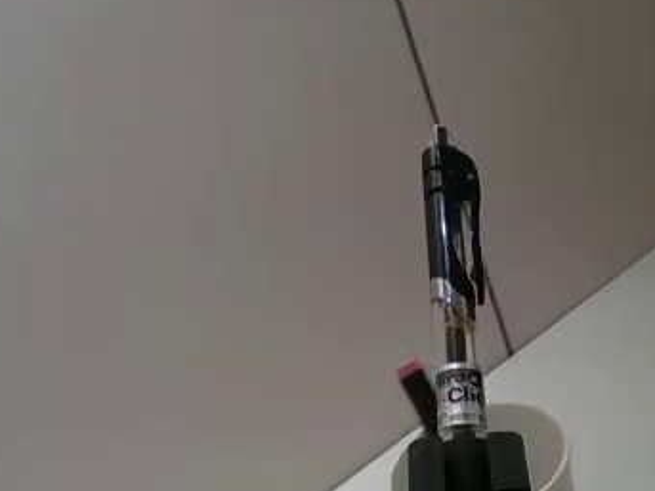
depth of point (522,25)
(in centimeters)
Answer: 59.1 centimeters
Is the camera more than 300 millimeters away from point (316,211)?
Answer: yep
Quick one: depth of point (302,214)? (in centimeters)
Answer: 52.0 centimeters
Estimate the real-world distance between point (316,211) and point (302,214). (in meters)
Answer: 0.010 meters
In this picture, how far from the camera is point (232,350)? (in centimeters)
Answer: 50.8 centimeters
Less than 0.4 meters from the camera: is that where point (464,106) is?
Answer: nope
